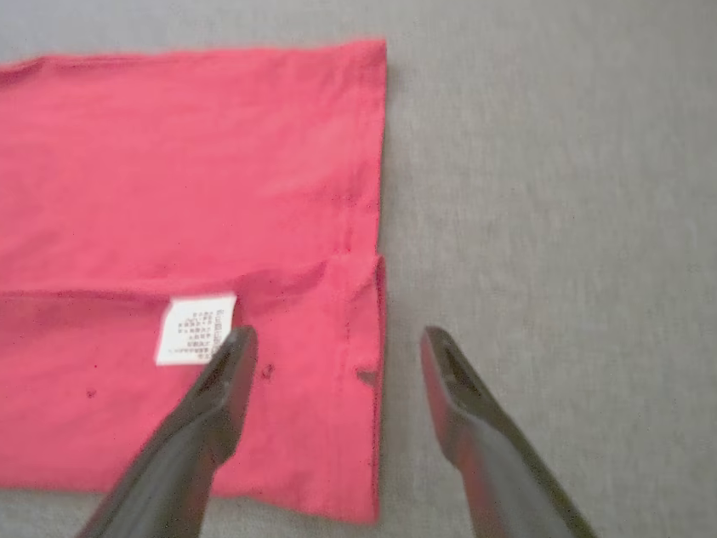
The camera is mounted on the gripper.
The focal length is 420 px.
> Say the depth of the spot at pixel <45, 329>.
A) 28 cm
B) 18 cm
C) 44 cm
B
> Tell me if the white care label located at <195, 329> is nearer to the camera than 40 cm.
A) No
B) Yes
B
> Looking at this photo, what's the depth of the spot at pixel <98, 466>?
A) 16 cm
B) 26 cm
A
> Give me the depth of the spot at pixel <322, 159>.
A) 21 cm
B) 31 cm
A
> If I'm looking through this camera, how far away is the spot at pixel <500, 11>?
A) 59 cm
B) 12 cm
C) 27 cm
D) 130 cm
C
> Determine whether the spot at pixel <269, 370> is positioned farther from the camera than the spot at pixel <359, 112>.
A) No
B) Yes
A
